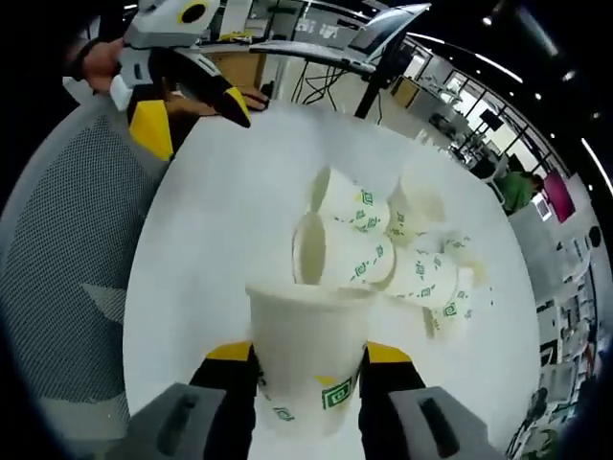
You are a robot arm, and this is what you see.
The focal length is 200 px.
Operator: Give me the range from the camera to the paper cup near [308, 335]. Tell me briefly.
Robot: The depth is 6.9 centimeters.
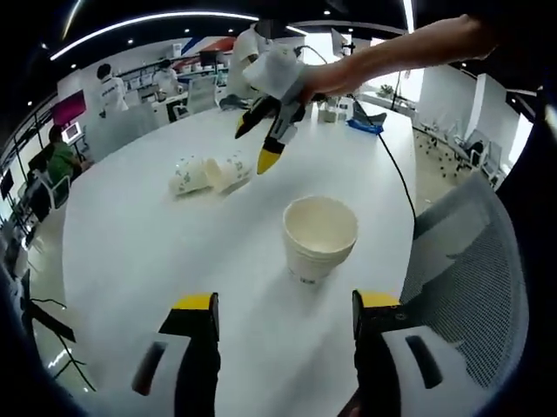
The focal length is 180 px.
Operator: Give me the range from the camera to the white table near [130, 251]. Tell me briefly.
Robot: The depth is 24.7 centimeters.
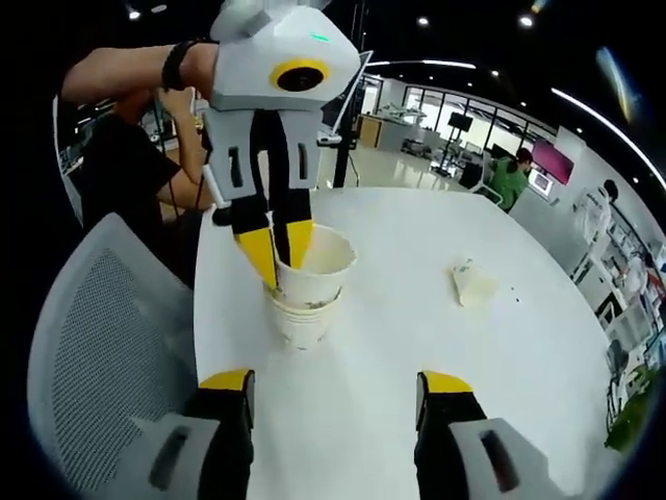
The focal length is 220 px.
Operator: Give me the range from the camera to the large round white table near [417, 313]. Tell me briefly.
Robot: The depth is 31.8 centimeters.
